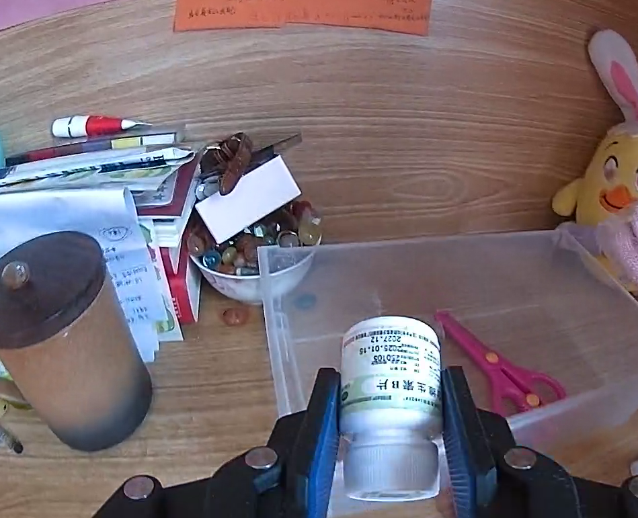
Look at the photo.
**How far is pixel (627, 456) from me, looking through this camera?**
Roughly 21 centimetres.

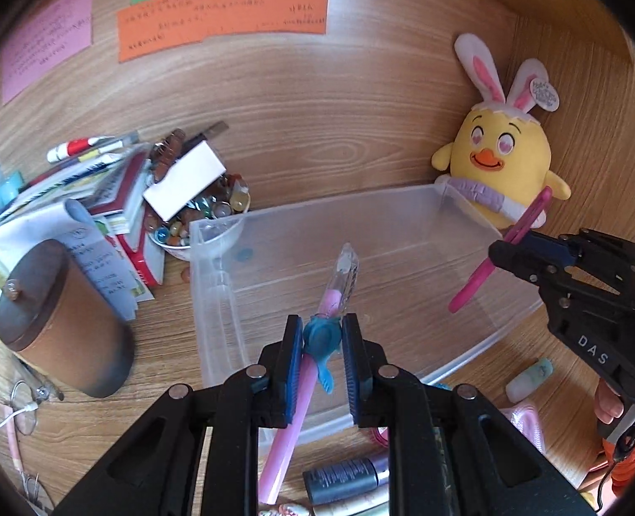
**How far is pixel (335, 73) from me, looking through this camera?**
Roughly 23 centimetres.

